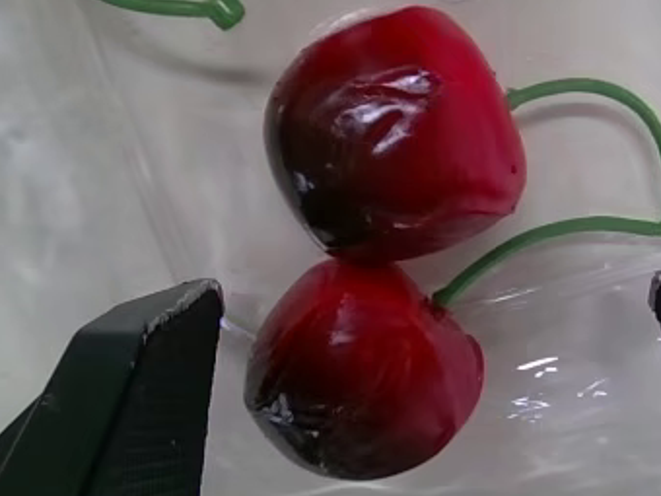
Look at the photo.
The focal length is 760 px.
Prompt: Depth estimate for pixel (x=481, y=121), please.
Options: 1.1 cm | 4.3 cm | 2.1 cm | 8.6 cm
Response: 8.6 cm

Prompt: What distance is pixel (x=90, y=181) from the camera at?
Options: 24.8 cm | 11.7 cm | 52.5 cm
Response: 11.7 cm

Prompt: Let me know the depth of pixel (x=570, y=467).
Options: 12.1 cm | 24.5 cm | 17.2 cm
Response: 12.1 cm

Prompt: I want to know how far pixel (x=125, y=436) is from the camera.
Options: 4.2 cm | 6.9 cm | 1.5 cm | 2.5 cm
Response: 6.9 cm

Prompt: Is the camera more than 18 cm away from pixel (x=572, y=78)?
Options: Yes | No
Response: No

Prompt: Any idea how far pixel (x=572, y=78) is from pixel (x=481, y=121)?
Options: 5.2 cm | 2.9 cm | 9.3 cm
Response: 2.9 cm

